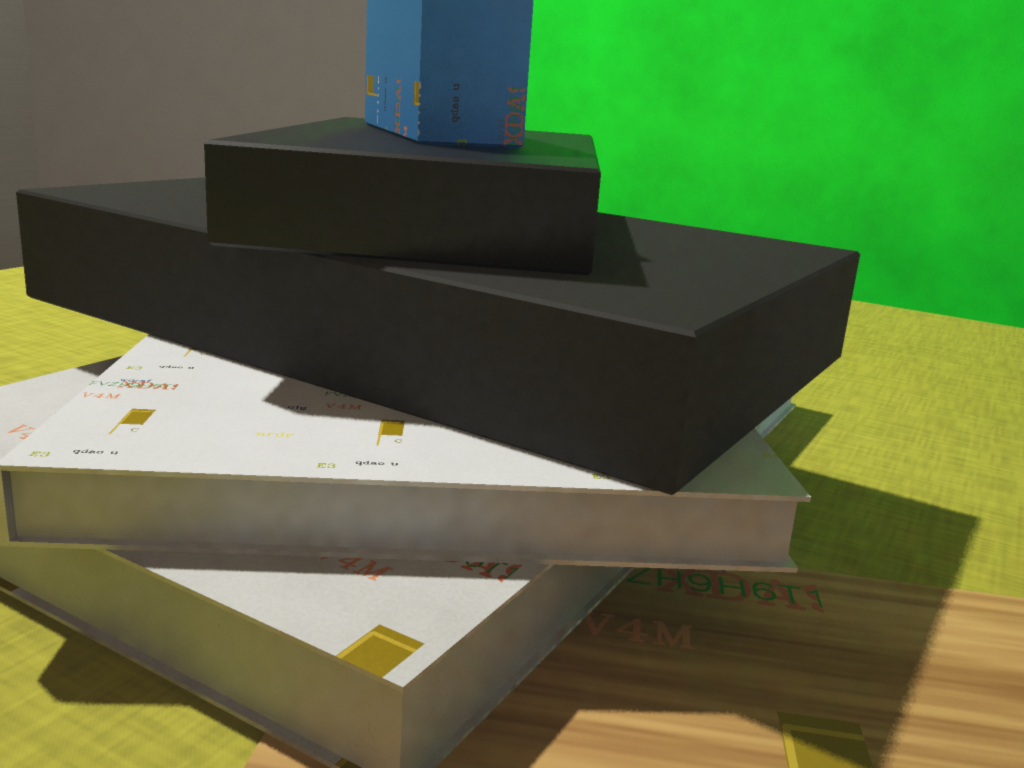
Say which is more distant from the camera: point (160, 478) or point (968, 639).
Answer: Point (968, 639).
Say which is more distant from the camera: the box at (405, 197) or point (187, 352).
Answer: Point (187, 352).
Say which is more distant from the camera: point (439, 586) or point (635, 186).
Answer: Point (635, 186).
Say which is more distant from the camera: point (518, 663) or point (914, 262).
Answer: Point (914, 262).
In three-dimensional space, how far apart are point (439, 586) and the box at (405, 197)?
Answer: ~3.2 inches.
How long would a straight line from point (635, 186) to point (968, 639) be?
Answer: ~22.7 inches.
